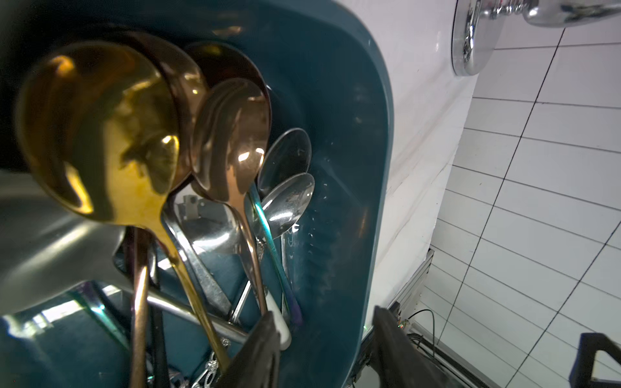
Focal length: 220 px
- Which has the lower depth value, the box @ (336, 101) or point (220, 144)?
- Pretty sure it's point (220, 144).
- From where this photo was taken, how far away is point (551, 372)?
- Close to 19.6 inches.
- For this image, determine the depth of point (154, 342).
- 4.4 inches or so.
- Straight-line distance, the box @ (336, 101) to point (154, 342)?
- Best guess: 5.7 inches.
